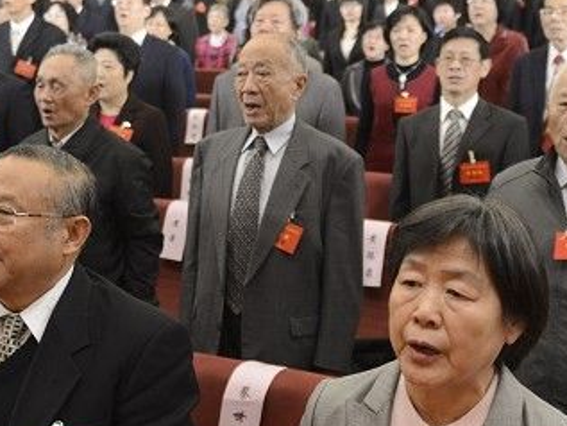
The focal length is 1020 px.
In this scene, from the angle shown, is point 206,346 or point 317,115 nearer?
point 206,346

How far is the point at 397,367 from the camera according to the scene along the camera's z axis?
1.50 metres

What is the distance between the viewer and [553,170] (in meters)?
2.55

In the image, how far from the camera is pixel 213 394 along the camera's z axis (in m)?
2.40

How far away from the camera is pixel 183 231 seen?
373cm

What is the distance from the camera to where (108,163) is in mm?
3047

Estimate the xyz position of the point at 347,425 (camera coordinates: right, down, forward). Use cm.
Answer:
(9, 31, 146)

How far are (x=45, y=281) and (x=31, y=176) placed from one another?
182 mm

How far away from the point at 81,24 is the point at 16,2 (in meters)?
2.78

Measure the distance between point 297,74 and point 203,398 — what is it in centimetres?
100

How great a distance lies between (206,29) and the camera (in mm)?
9982

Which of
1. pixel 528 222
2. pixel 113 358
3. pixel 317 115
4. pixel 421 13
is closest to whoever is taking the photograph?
pixel 113 358

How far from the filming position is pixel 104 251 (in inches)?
119

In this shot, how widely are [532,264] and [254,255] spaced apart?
147 centimetres

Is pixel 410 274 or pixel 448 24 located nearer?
pixel 410 274

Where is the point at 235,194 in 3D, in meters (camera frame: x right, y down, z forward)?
(-0.14, -0.05, 2.89)

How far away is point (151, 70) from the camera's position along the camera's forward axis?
17.8 feet

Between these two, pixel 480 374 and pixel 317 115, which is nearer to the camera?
pixel 480 374

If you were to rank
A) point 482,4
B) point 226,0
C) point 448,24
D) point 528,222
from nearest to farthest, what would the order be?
1. point 528,222
2. point 482,4
3. point 448,24
4. point 226,0

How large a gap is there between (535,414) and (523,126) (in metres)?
2.52

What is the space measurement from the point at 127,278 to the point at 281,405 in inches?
36.4

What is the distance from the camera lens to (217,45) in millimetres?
8160

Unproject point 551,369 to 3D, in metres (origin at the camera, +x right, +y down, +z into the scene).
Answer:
(0.65, 0.38, 2.47)
